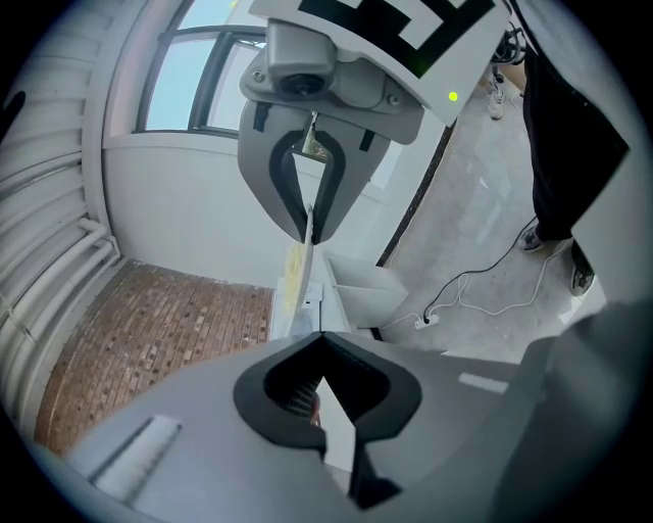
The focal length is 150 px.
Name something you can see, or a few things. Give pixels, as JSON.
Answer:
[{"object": "plate", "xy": [295, 282]}]

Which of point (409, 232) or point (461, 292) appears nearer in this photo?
point (461, 292)

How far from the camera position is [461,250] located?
31.05 inches

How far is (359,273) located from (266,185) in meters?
1.176

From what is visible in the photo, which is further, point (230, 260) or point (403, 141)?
point (230, 260)

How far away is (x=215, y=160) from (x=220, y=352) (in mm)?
1186

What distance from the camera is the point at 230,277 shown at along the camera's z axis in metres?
1.206

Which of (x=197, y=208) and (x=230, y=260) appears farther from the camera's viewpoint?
(x=230, y=260)

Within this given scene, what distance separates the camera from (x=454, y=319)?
2.436 ft

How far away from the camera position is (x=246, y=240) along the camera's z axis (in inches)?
42.05

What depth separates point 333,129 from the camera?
73 mm

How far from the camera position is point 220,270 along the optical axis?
3.769 ft

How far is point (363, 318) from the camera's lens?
1.155 m

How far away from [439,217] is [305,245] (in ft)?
4.072

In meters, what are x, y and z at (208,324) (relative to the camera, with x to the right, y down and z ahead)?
(-0.808, 0.437, 0.854)

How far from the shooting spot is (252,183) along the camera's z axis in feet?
0.291

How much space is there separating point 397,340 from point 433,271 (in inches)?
24.04

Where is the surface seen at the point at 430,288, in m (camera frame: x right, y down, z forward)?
(0.724, 0.199, 0.958)
